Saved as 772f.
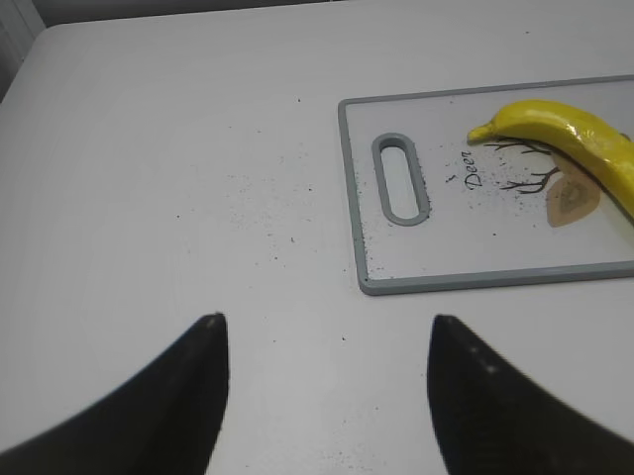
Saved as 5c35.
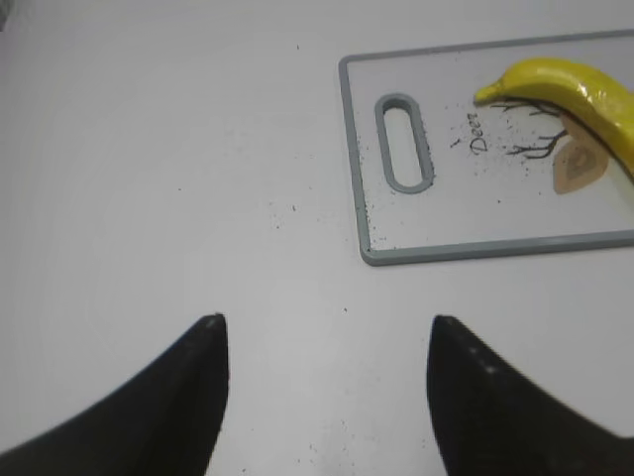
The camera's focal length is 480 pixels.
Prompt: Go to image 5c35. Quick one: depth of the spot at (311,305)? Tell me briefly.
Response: I'd estimate 0.360 meters.

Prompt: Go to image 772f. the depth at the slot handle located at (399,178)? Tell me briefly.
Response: Around 0.440 meters.

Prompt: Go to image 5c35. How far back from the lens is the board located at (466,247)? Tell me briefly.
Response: Close to 0.369 meters.

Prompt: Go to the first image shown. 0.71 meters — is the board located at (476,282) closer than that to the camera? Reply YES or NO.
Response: YES

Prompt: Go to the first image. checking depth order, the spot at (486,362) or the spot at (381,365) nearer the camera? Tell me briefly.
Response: Going with the spot at (486,362).

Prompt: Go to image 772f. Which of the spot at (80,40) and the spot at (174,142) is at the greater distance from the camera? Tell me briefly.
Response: The farther one is the spot at (80,40).

